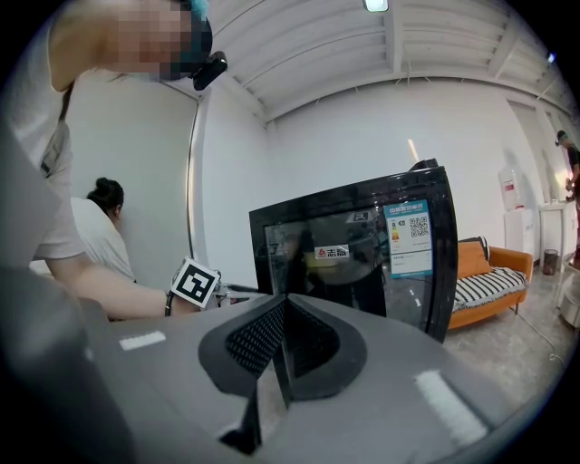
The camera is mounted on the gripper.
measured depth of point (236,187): 124.8 cm
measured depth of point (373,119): 120.9 cm
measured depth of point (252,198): 143.8 cm
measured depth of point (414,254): 16.7 cm
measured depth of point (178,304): 20.8 cm
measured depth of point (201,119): 100.1 cm
